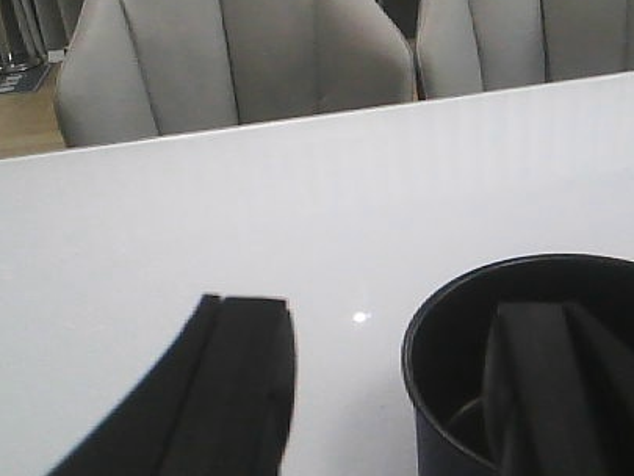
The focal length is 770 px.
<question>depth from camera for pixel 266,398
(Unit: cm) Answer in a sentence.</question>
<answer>Pixel 266,398 appears at a camera distance of 9.2 centimeters.</answer>
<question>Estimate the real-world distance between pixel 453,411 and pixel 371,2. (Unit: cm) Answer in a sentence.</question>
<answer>A string stretched from pixel 453,411 to pixel 371,2 would measure 79.5 centimeters.</answer>
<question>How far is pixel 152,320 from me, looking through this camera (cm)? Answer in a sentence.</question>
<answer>Pixel 152,320 appears at a camera distance of 56.9 centimeters.</answer>
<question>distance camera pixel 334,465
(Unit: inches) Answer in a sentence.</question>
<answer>The camera sees pixel 334,465 at a depth of 16.7 inches.</answer>
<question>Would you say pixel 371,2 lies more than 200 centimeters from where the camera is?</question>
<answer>no</answer>
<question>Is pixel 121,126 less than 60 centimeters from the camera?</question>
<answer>no</answer>
